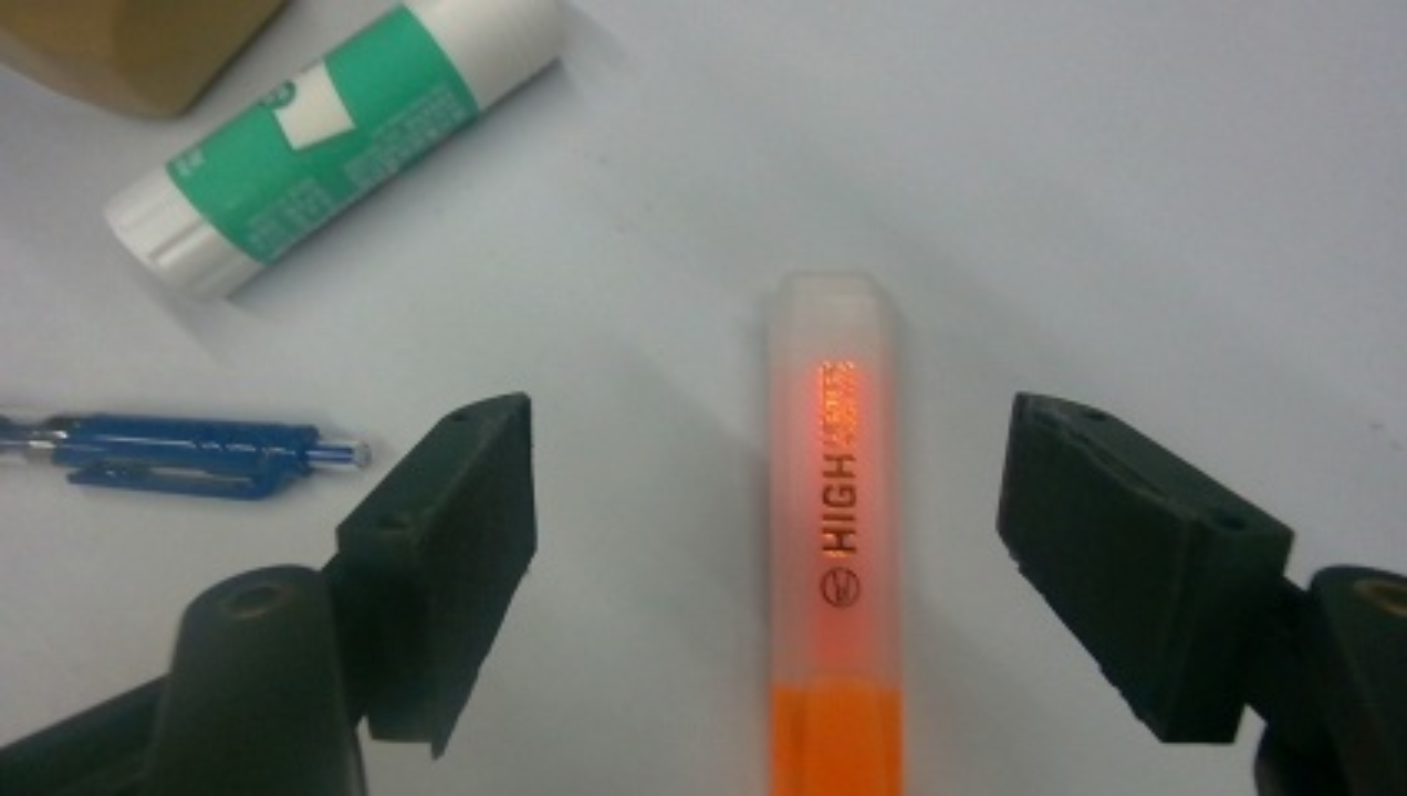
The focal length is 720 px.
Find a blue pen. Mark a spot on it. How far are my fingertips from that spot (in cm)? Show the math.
Where the fingertips would meet: pixel (758, 439), depth: about 11.2 cm
Blue pen: pixel (124, 452), depth: about 14.2 cm
Ahead = object depth - fingertip depth = 14.2 - 11.2 = 3.0 cm
Right of the fingertips: about -12.3 cm
Down from the fingertips: about 0.5 cm
Total distance = sqrt(ahead^2 + right^2 + down^2) = sqrt(3.0^2 + (-12.3)^2 + 0.5^2) = 12.7 cm
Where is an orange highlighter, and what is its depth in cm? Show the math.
Position in the image: (837, 718)
Edge pixels: (774, 535), (897, 535)
Size in pixels = 897 - 774 = 123 px
True size: about 2.4 cm
Depth = focal length * true size / size in pixels = 720 * 2.4 / 123 = 14.0 cm
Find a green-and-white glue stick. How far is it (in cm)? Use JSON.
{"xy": [214, 217], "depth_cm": 13.7}
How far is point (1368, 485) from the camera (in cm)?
15.0
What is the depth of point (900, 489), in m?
0.149
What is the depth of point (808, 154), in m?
0.164
